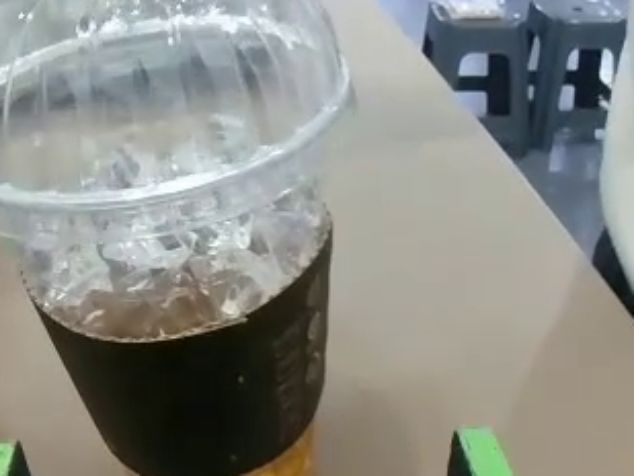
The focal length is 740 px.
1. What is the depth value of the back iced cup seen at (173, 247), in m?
I'd say 0.14 m.
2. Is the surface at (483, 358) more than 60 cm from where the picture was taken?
No.
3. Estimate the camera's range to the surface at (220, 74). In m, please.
I'd say 0.13 m.
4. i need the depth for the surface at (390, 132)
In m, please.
The camera is 0.45 m from the surface at (390, 132).
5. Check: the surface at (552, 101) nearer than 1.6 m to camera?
No.
